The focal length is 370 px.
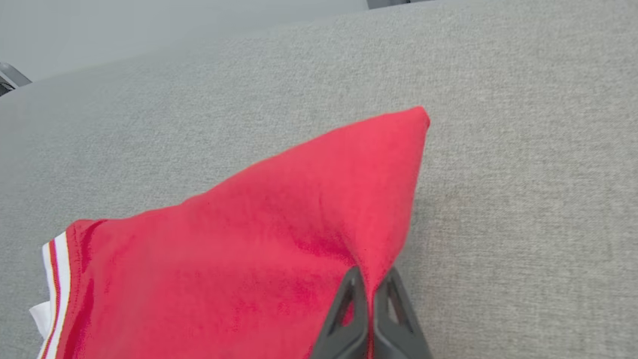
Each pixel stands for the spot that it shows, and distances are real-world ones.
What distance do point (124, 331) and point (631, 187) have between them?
25.8cm

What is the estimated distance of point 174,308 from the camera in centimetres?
18.3

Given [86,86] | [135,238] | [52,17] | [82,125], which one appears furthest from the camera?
[52,17]

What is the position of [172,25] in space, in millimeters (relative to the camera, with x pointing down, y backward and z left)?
(-300, -783, 284)

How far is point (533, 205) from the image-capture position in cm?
16.8

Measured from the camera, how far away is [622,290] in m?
0.134

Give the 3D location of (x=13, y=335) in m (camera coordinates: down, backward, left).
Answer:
(0.101, -0.248, 0.198)

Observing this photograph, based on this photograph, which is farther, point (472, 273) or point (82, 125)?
point (82, 125)

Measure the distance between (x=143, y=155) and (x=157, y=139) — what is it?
0.055 ft

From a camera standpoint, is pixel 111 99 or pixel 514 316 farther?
pixel 111 99

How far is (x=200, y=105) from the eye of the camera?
0.321 meters

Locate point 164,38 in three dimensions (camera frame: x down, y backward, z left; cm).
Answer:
(-28.8, -82.0, 31.5)

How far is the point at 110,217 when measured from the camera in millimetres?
274

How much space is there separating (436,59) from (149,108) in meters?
0.251

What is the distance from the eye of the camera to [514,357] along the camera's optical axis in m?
0.135

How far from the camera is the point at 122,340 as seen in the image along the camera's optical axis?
0.624 feet

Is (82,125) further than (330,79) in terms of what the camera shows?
Yes

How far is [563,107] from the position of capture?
0.196 metres

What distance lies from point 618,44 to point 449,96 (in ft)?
0.353

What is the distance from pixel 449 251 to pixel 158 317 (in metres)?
0.144

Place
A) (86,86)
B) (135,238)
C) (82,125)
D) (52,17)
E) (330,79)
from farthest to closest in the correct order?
(52,17), (86,86), (82,125), (330,79), (135,238)

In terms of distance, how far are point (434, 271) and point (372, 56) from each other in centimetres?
18.1

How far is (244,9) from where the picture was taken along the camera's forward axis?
71.3cm
